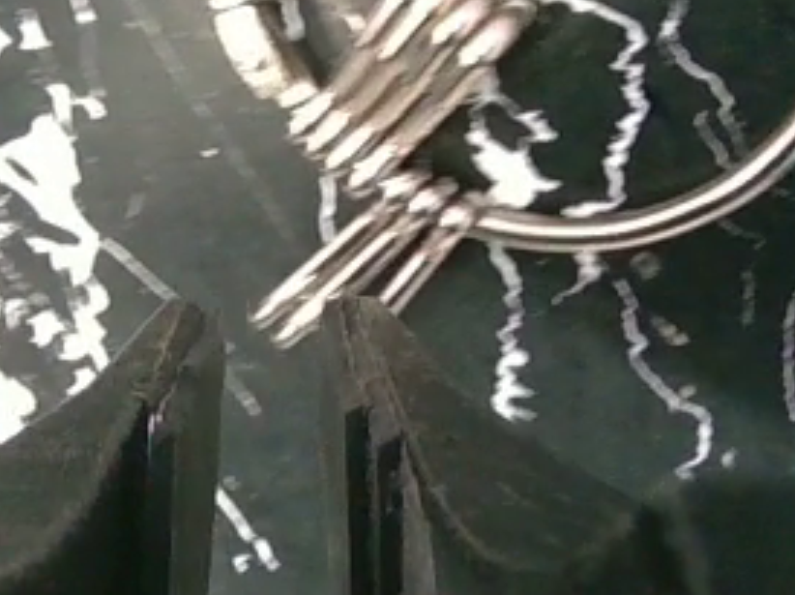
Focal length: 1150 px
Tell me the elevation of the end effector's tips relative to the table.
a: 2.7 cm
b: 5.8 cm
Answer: a
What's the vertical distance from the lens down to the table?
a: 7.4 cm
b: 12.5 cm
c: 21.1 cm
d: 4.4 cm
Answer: b
